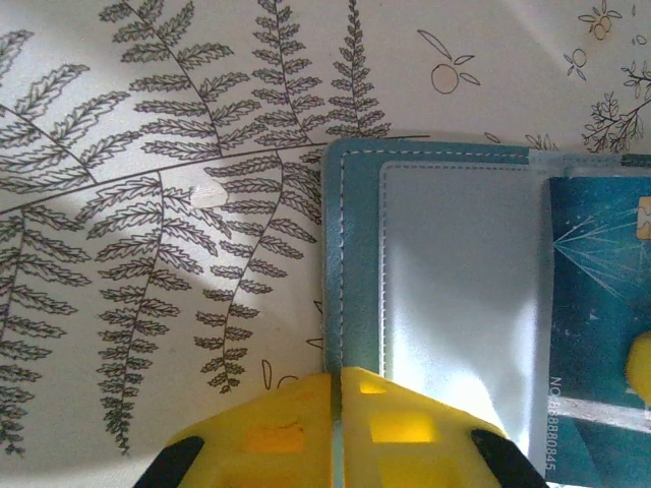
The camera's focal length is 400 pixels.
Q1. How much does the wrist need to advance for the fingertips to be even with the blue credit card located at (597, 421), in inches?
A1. 0.4 inches

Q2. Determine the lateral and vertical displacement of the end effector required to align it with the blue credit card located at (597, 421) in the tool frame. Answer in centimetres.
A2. 7.5 centimetres to the right, 2.2 centimetres down

